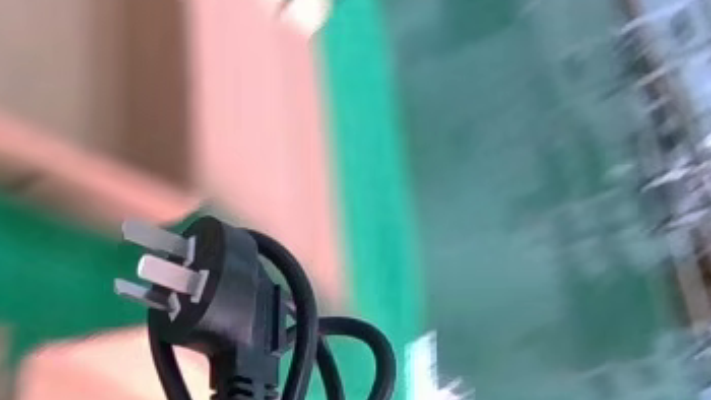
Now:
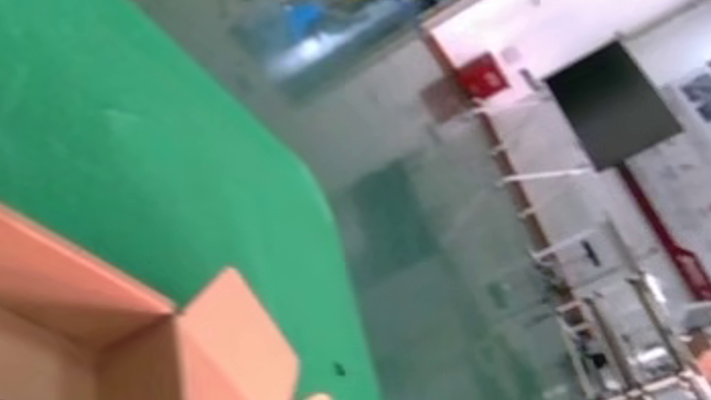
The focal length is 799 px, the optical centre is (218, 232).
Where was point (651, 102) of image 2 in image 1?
out of view
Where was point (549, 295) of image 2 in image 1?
[629, 70]
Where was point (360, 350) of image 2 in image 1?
out of view
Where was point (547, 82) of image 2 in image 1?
out of view
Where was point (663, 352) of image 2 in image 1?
out of view
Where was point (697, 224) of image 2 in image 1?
out of view
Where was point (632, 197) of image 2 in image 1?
out of view
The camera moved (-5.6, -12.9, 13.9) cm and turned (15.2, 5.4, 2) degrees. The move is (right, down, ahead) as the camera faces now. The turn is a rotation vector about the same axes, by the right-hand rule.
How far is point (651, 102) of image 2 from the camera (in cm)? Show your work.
Match in image 1: out of view, so can't triangulate
Depth by eye ≈ 514.1 cm
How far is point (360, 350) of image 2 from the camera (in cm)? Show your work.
Match in image 1: out of view, so can't triangulate
Depth by eye ≈ 67.8 cm
